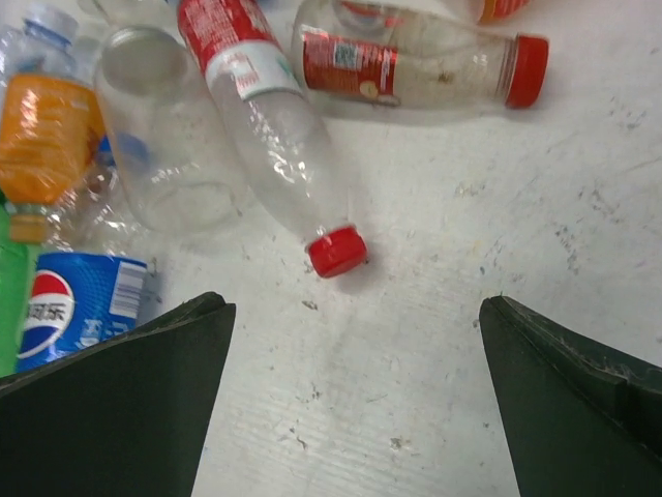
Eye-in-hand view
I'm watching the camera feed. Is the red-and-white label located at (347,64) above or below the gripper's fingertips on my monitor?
above
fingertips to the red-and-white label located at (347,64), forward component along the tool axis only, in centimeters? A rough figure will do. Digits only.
17
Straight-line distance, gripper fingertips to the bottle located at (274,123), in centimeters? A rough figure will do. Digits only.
14
